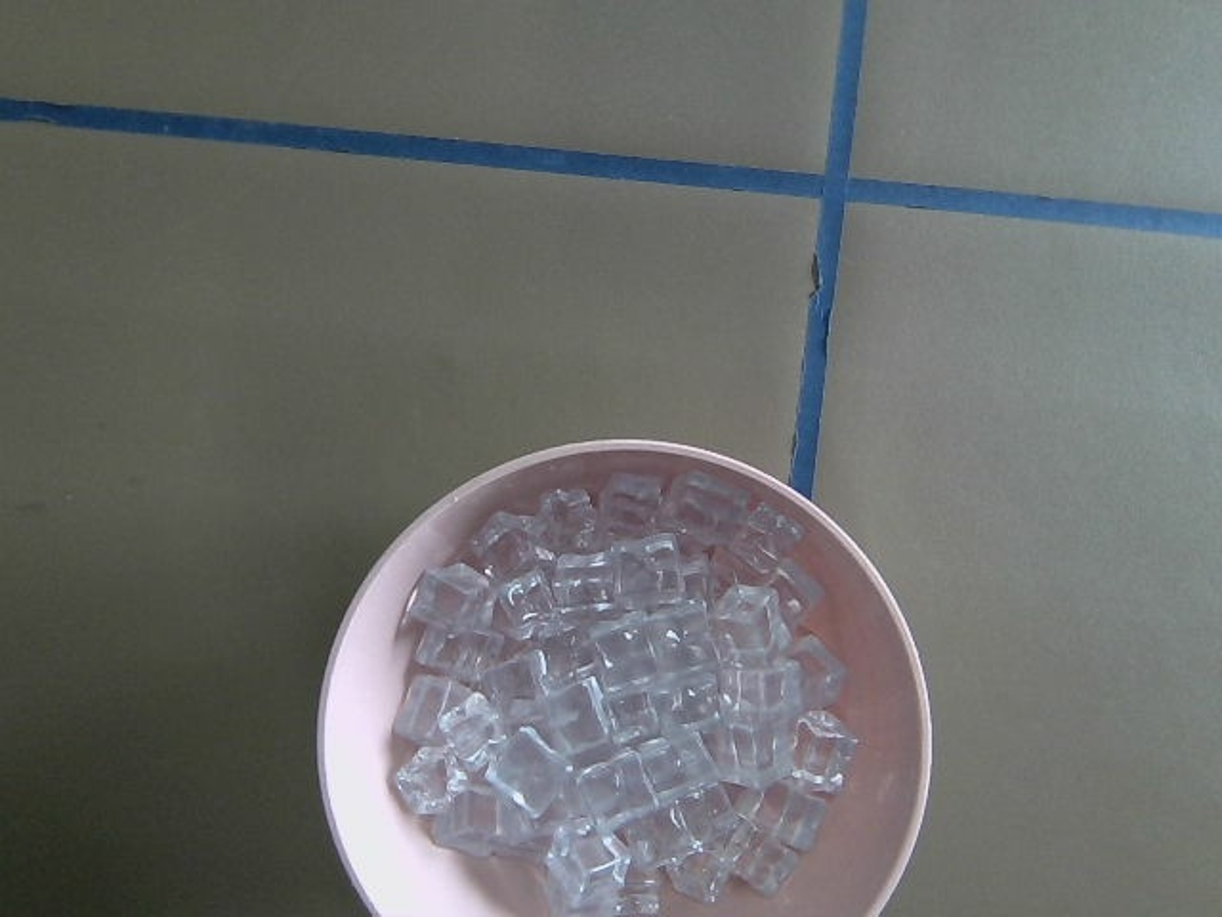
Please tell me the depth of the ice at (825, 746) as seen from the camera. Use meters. 0.334 meters or so.
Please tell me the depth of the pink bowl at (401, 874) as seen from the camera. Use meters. 0.315 meters or so.
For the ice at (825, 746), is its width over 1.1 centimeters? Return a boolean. True
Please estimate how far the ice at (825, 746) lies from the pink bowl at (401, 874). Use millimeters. My estimate is 162 millimeters.
